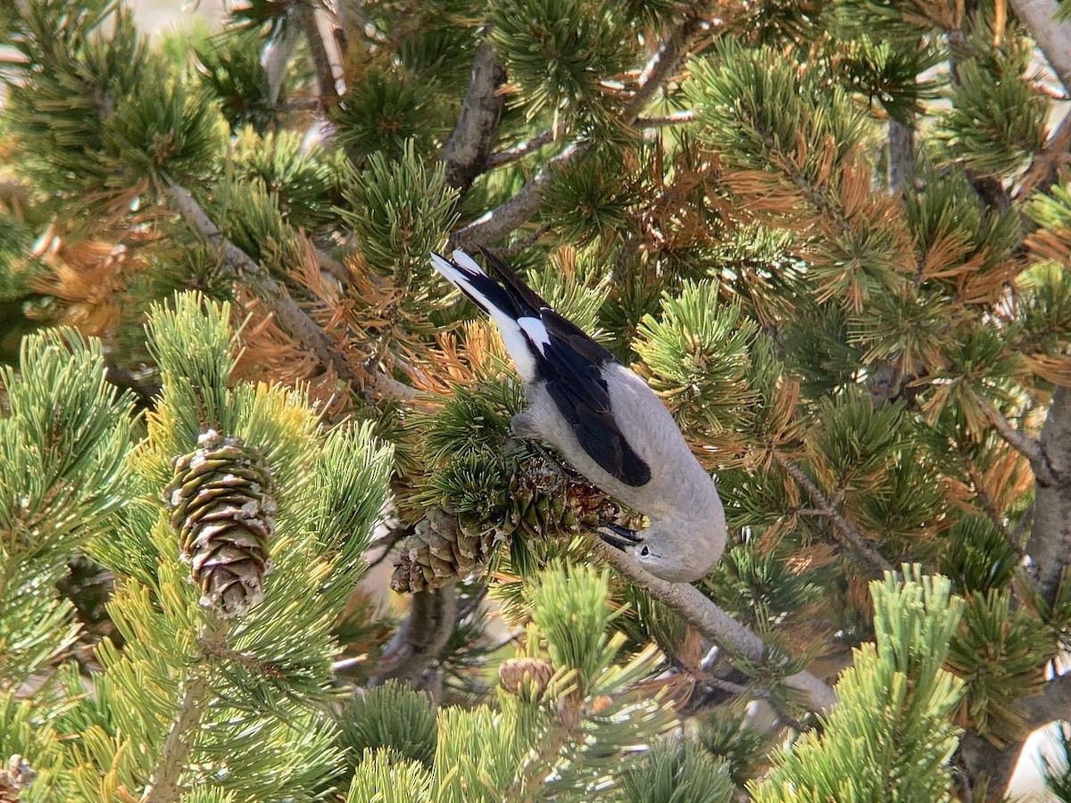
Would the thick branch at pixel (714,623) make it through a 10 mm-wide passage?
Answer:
no
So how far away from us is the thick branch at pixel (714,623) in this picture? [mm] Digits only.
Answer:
1047
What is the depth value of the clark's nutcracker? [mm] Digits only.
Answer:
1060
